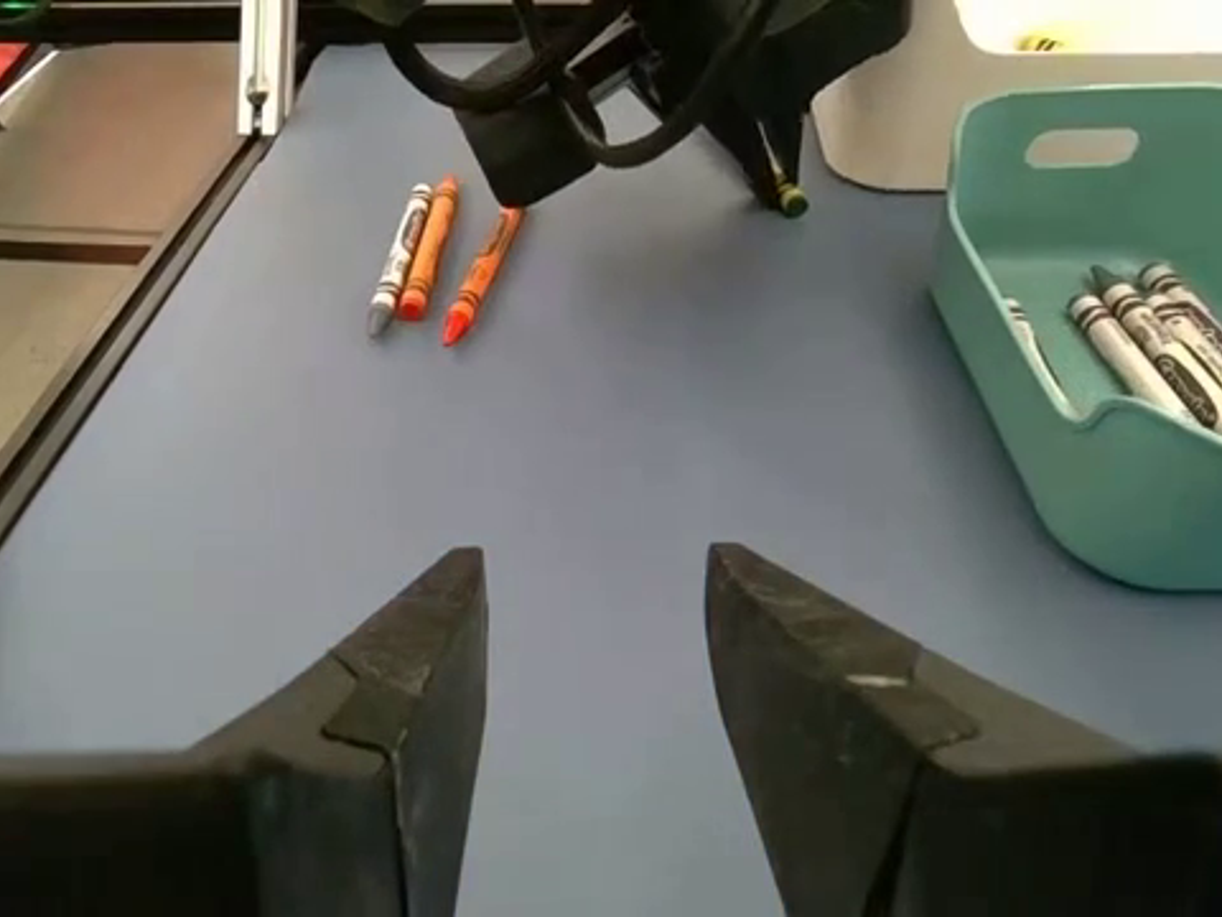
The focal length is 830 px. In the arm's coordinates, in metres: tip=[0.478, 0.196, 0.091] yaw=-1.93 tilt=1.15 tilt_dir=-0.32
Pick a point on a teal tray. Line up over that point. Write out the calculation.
Teal tray: pixel (1185, 510)
Spot straight below the gripper: (597, 852)
Offset right in the image ≈ 0.130 m
Offset up in the image ≈ 0.053 m
Image right, in the arm's axes = (cos(yaw), sin(yaw)) = (cos(-1.93), sin(-1.93)) = (-0.352, -0.936)
Image up, in the arm's axes = (-sin(yaw), cos(yaw)) = (0.936, -0.352)
Move = offset right × image right + offset up × image up = 0.130 × (-0.352, -0.936) + 0.053 × (0.936, -0.352) = (0.004, -0.140) m
Target = tip + move = (0.478, 0.196) + (0.004, -0.140) = (0.482, 0.056) m
Distance to move = √(0.004² + (-0.140)²) = 0.140 m
Lined up already (within 0.02 m)? 0.140 ≥ 0.02, so no
